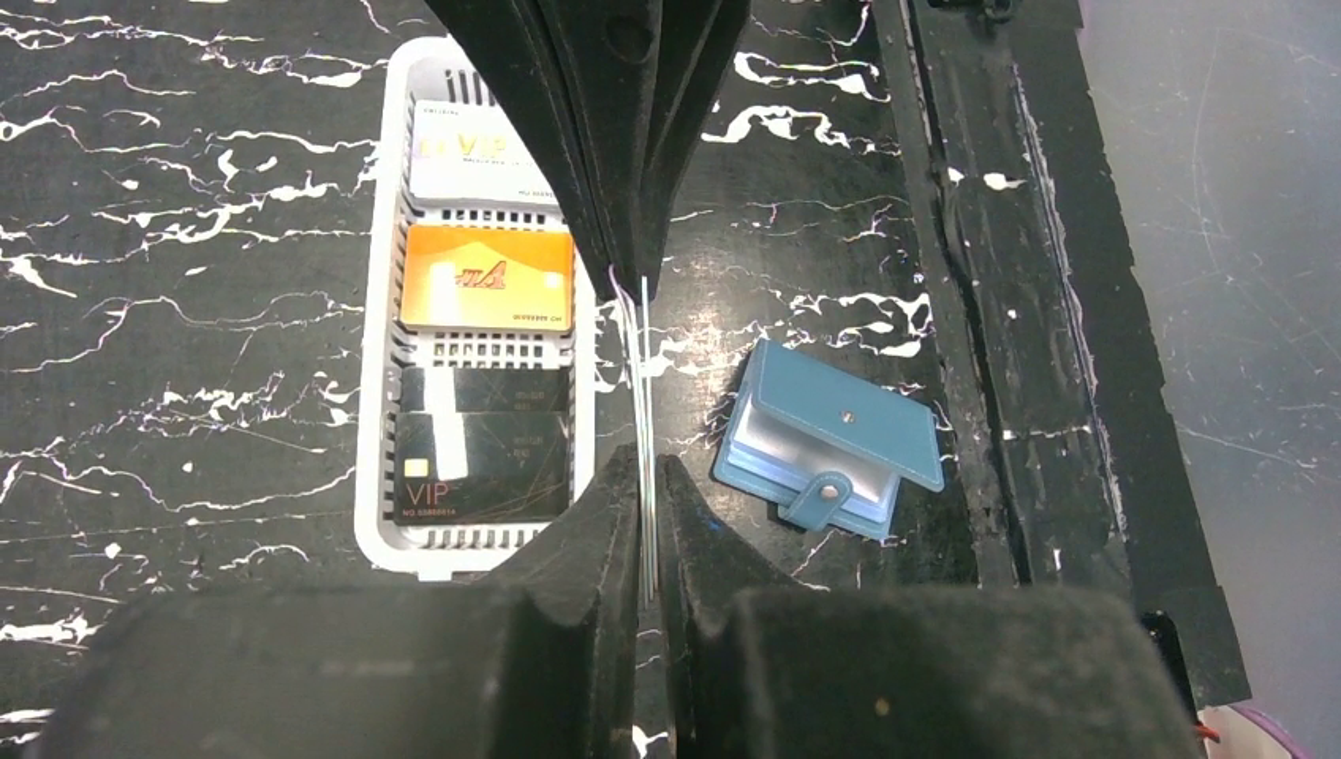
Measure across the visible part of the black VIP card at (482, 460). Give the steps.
Physical size ≈ 5.5 cm
Edges: (482, 413), (482, 522)
Apparent size = 522 - 413 = 109 px
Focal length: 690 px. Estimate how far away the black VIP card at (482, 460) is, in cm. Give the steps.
Distance from the camera = focal length * physical size / apparent size = 690 * 5.5 / 109 = 34.8 cm
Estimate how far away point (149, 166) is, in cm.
36.2
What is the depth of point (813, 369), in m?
0.371
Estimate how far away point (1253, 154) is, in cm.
48.2
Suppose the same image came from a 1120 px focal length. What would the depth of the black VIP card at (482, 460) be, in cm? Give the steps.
Distance from the camera = focal length * physical size / apparent size = 1120 * 5.5 / 109 = 56.5 cm
